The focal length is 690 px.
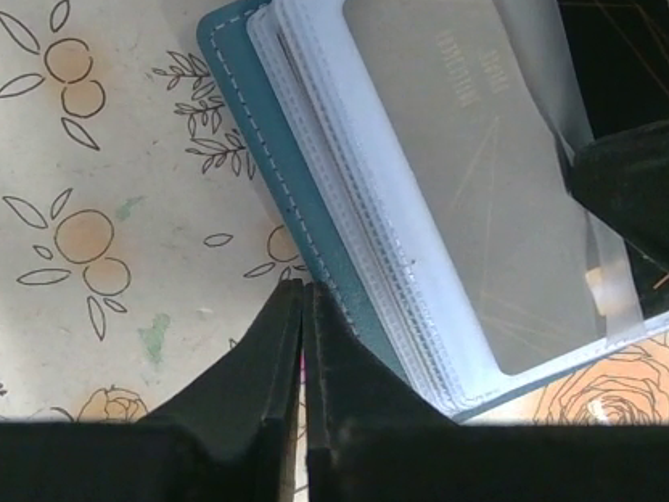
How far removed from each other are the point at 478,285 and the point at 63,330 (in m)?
0.09

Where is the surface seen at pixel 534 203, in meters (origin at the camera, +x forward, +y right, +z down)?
(0.137, 0.039, -0.009)

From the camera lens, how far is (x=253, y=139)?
142 mm

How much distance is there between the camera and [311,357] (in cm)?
10.1

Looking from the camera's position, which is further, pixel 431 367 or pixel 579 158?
pixel 431 367

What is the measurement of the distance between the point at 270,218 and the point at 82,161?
41 millimetres

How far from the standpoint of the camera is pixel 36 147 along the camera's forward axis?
14.0cm

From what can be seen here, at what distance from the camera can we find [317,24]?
12.5cm

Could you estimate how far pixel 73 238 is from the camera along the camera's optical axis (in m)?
0.15

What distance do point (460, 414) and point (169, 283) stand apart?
0.07m

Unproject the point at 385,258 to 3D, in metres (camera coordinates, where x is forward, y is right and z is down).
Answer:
(0.142, 0.010, 0.001)

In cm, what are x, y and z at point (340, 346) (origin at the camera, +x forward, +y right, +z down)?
(10.5, 0.1, 1.4)

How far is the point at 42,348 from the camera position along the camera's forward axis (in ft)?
0.50

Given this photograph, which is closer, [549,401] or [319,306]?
[319,306]

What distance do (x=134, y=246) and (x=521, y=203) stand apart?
81 mm

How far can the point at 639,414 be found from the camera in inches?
6.59

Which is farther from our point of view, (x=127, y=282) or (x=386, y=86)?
(x=127, y=282)

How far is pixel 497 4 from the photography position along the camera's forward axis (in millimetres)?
125

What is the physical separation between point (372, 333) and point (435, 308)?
16mm

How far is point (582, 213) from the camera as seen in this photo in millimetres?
138
